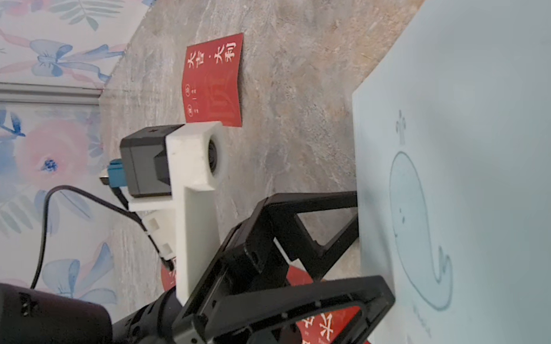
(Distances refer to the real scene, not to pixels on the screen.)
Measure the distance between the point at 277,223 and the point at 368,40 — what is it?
14.0 cm

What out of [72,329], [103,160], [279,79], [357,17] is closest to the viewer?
[72,329]

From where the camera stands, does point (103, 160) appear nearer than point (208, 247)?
No

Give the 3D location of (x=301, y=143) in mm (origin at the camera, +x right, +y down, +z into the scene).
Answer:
(24, -24, 348)

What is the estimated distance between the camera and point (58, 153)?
936 millimetres

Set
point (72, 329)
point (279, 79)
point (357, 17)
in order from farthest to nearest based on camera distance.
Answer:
1. point (279, 79)
2. point (357, 17)
3. point (72, 329)

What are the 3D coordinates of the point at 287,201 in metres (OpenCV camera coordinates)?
(0.010, 0.019, 0.288)

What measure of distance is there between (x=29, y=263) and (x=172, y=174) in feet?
2.55

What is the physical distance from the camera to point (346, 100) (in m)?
0.30

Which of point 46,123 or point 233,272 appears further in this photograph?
point 46,123

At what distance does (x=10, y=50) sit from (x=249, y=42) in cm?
57.0

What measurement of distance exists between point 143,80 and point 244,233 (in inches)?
19.17

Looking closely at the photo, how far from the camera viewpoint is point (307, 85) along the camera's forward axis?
1.102 feet

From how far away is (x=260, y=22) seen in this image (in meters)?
0.39

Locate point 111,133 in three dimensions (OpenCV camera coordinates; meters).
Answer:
(-0.306, -0.075, 0.840)

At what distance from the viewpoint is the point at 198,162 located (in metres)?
0.22

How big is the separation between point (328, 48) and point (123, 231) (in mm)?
606

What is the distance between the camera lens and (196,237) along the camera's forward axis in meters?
0.24

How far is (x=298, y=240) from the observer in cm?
29.5

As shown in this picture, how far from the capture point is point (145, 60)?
26.35 inches

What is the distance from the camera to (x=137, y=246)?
2.418 feet

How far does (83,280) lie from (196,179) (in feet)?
2.58

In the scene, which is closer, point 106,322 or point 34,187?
point 106,322
